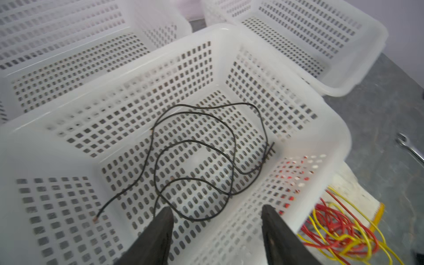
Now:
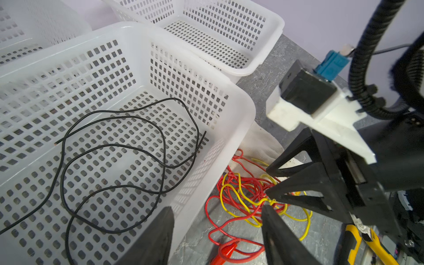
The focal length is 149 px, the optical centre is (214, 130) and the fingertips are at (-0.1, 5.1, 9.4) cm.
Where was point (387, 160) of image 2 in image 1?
out of view
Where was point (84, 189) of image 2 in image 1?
[166, 173]
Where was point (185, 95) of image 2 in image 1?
[262, 103]
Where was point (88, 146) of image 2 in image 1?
[171, 135]
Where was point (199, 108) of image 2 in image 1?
[274, 119]
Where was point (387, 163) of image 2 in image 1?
out of view
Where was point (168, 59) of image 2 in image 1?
[255, 65]
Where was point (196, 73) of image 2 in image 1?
[284, 85]
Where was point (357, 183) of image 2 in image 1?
out of view
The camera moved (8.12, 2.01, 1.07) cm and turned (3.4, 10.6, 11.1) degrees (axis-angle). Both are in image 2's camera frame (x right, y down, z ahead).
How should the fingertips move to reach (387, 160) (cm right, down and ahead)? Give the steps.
Match in image 1: out of view, so can't triangulate
Depth by eye ~ 11.7 cm
Right of the camera ~ 13.6 cm
Down from the camera ~ 2.2 cm
Offset = (right, down, depth) - fingertips = (13.6, 2.2, 11.7) - (-0.1, 5.1, 9.4) = (13.7, -2.9, 2.3) cm
If I closed now, would that point be between the fingertips? no
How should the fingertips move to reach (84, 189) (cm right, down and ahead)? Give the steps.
Match in image 1: (166, 173)
Lens distortion: small
Corrected for the turn = (166, 173) rotated by (-3.4, -10.6, -11.1) degrees = (143, 199)
Disparity in x = 143 - 84 = 59 px
Pixels from centre = 143 - 214 = -71 px
Depth = (focal length * move right - pixels from centre * move ahead) / disparity = (149 * 8.12 - (-71) * 1.07) / 59 = (1209.88 - (-75.97)) / 59 = 1285.85 / 59 = 21.8 cm
Right of the camera ~ -19.1 cm
Down from the camera ~ 8.2 cm
Offset = (right, down, depth) - fingertips = (-19.1, 8.2, 21.8) - (-0.1, 5.1, 9.4) = (-19.0, 3.1, 12.4) cm
If I closed now, would that point be between the fingertips? no
